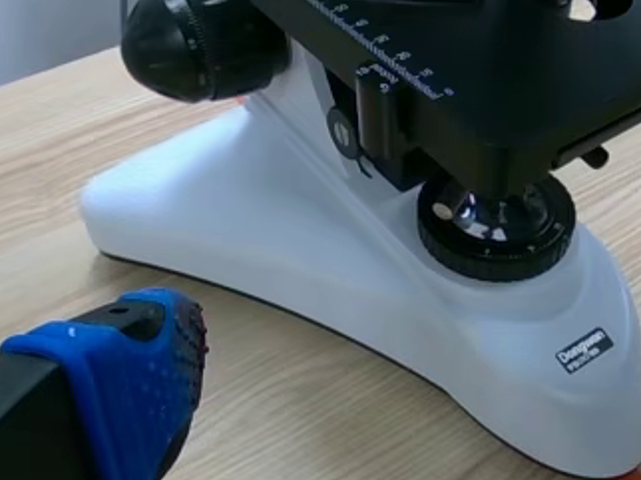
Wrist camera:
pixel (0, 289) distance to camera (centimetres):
42.5
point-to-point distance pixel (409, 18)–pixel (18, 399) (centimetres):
17.1
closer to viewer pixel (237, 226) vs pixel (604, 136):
pixel (604, 136)
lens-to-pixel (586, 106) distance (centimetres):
19.7
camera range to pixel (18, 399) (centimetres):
8.7
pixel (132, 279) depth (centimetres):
42.2
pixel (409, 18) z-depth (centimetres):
22.7
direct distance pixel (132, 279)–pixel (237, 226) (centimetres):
8.1
